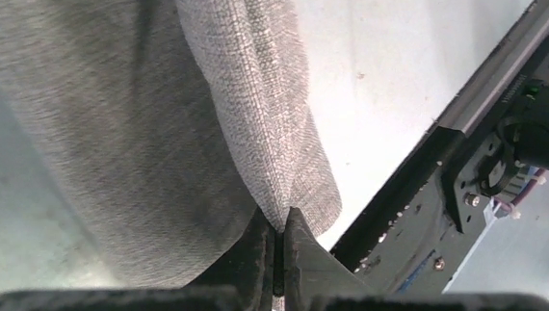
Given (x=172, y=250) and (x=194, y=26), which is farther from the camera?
(x=172, y=250)

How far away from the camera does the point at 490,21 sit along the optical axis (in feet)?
0.886

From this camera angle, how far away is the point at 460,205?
0.973ft

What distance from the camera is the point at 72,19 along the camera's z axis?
0.384 feet

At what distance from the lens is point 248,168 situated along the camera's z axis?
0.426ft

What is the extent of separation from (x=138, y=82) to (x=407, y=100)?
0.155 metres

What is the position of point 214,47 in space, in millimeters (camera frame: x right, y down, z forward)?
(-18, -33, 127)

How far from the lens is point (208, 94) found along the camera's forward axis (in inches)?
5.94

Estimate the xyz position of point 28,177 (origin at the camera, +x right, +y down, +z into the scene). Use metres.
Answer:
(-0.071, 0.006, 0.121)

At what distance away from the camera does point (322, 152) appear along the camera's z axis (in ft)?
0.638

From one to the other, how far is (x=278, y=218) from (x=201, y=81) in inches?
2.28

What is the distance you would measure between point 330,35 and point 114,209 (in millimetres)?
113

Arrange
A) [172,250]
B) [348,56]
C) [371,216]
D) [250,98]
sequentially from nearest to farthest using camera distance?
[250,98]
[172,250]
[348,56]
[371,216]

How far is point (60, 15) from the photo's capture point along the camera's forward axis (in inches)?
4.53

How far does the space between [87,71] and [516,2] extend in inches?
11.40

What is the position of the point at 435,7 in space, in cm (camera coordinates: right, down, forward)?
(8.9, -8.2, 22.6)

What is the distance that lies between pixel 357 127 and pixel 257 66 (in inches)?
3.77

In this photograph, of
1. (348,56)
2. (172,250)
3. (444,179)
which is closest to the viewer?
(172,250)

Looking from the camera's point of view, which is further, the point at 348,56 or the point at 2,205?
the point at 348,56

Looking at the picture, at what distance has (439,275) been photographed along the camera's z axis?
31.9 centimetres

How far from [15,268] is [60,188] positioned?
0.027 m

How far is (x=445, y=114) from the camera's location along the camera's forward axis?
10.98 inches
